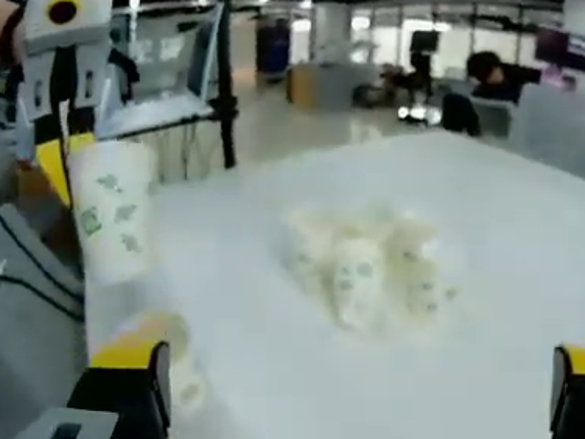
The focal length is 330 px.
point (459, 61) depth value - 457 cm
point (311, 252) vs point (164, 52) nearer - point (311, 252)
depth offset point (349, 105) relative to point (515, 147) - 407 cm
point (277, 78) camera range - 542 cm
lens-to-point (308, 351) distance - 32 cm
